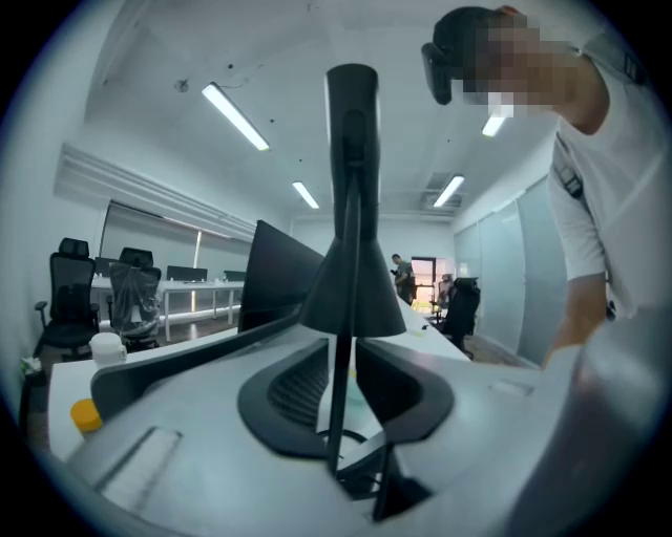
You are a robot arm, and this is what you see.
Query: What's the distance from my viewpoint to the surface at (444, 209) in m?
Result: 4.4
Query: What distance separates the surface at (444, 209) from the surface at (286, 183) in m?
Result: 4.8
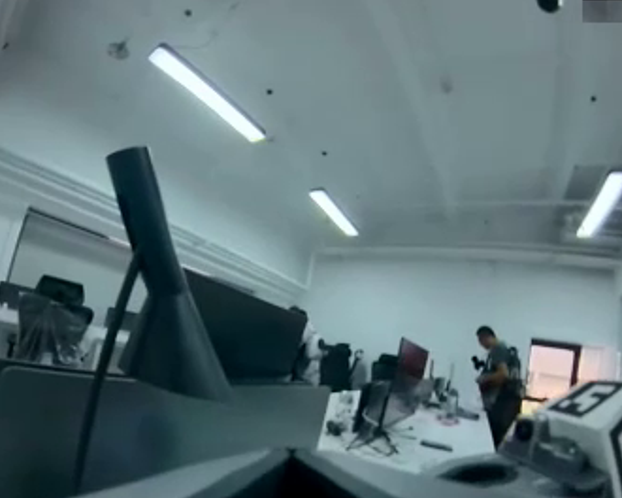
Query: What's the distance from my viewpoint to the surface at (276, 372) in m?
Result: 0.9
Query: What distance separates the surface at (436, 314) from the lamp seen at (159, 298) in m?
Result: 4.9
